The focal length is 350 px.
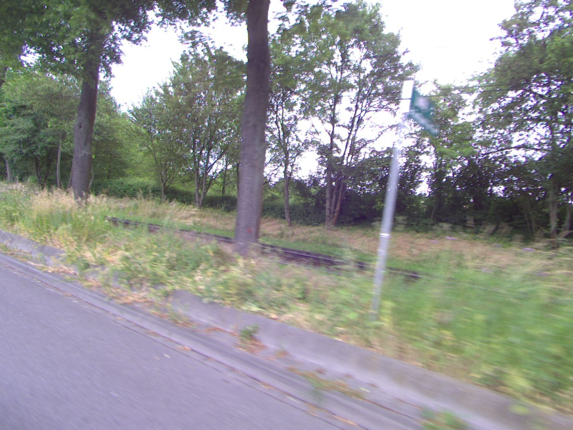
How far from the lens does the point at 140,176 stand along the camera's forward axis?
132 ft

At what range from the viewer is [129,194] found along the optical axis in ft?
115

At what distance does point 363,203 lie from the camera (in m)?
23.4

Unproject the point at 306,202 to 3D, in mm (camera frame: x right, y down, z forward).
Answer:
(1491, -843, 25879)

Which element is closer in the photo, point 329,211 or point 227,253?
point 227,253

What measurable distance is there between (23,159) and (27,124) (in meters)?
3.40

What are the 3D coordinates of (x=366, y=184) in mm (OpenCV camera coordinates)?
(5758, -2125, 25211)

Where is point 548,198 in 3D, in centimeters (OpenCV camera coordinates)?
(1382, -85, 1777)

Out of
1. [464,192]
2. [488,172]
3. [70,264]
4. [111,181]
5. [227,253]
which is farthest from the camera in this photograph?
[111,181]

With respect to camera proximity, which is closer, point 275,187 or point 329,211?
point 329,211

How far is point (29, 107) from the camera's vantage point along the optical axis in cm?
3778

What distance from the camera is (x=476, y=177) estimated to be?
62.8 feet

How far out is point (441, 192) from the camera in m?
20.2

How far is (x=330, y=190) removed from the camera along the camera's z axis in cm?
2314

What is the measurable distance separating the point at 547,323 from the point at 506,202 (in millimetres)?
19538

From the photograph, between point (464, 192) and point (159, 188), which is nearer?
point (464, 192)

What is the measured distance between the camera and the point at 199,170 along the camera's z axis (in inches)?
1249

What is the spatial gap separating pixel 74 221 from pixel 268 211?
18.4 meters

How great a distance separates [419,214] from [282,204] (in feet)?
31.5

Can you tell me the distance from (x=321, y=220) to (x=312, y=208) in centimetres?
137

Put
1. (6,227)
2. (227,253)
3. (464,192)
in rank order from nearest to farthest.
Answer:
(227,253) → (6,227) → (464,192)

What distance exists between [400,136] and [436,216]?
18633mm

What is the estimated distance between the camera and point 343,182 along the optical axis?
21062mm
